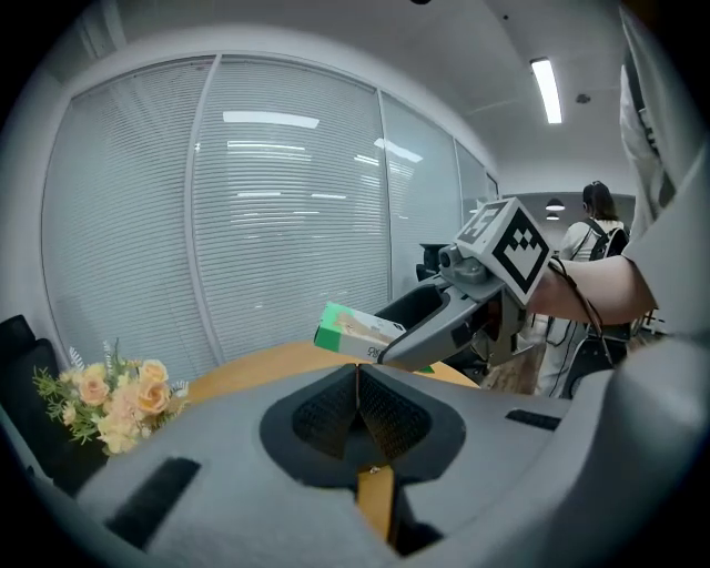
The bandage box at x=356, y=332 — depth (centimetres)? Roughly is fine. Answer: 14
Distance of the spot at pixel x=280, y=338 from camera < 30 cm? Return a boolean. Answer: False
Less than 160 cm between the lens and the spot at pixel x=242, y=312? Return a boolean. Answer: True
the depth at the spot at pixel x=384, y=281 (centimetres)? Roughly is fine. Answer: 111
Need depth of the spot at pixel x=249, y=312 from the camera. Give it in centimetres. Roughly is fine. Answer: 72
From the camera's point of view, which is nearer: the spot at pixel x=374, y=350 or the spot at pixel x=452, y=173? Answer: spot at pixel x=374, y=350
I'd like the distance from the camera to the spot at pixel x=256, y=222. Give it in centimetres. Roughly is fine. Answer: 67
